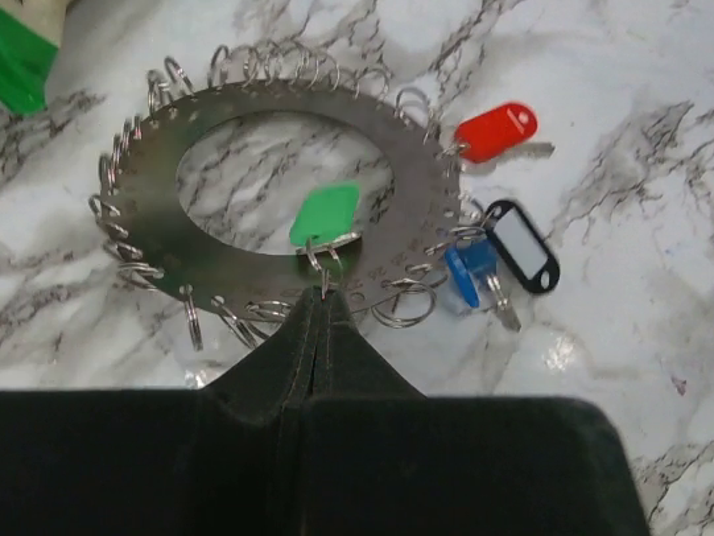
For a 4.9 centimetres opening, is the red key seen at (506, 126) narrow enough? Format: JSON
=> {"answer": true}
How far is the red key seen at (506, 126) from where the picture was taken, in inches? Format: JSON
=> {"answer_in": 10.1}
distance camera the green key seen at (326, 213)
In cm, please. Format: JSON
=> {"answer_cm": 22.9}
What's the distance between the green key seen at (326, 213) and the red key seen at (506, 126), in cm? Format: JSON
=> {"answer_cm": 10.2}
